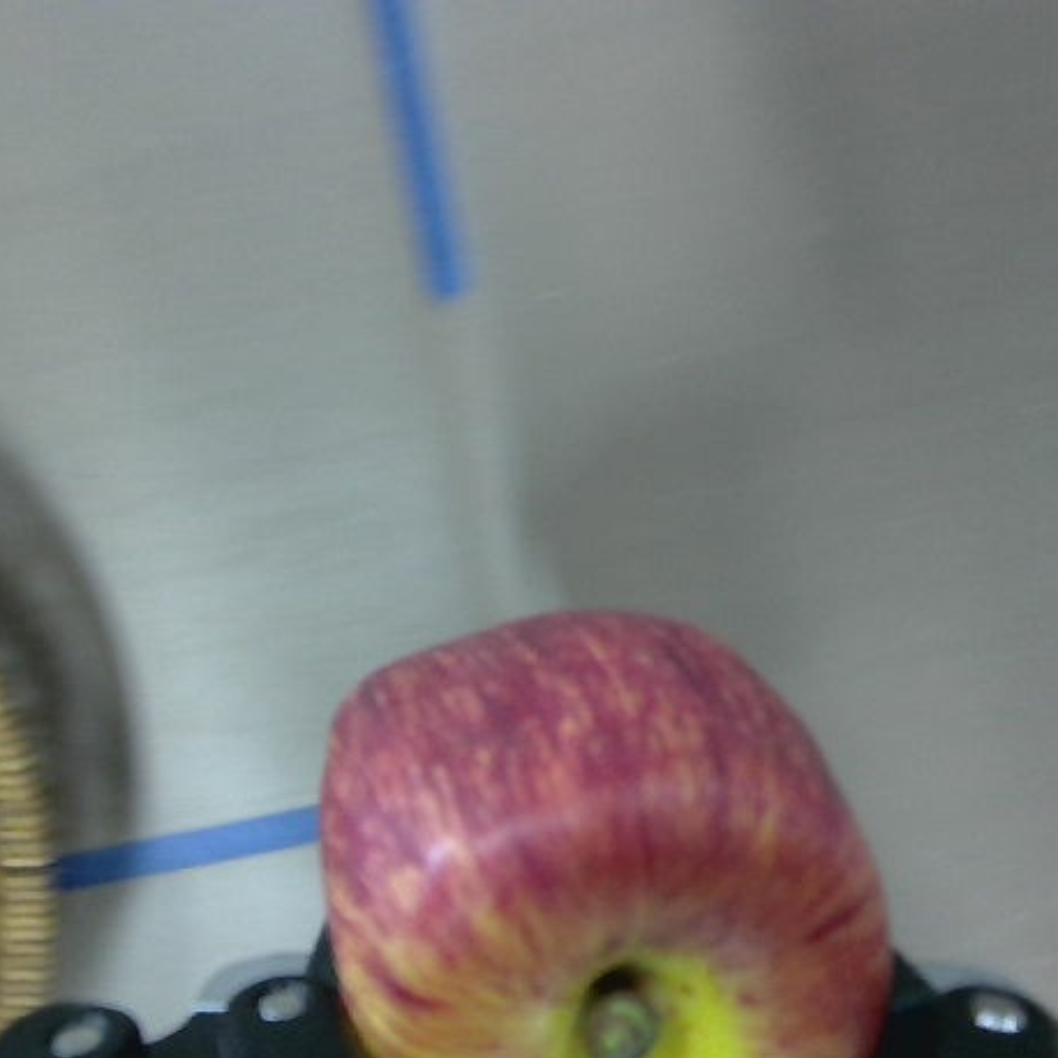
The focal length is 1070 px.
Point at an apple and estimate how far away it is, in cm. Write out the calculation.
Location: (604, 899)
Edges: (324, 860), (872, 860)
Size in pixels = 872 - 324 = 548 px
Physical size ~ 5.7 cm
Distance from the camera = focal length * physical size / size in pixels = 1070 * 5.7 / 548 = 11.1 cm
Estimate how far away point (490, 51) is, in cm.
24.1
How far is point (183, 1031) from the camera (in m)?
0.112
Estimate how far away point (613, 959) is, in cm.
10.6
